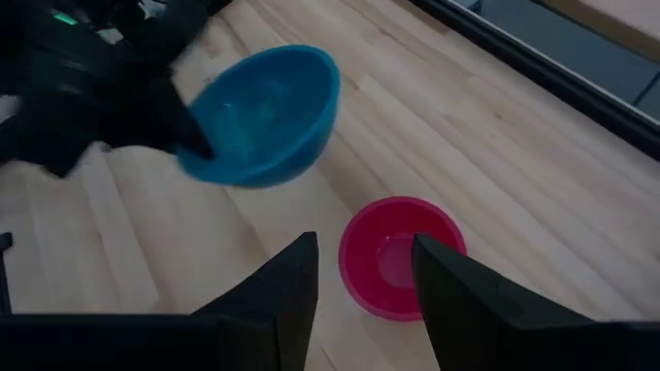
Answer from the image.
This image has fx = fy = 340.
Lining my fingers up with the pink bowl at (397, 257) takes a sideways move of 6 centimetres to the right.
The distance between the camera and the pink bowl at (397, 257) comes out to 35 centimetres.
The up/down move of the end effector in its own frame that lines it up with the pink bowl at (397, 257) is 13 centimetres down.
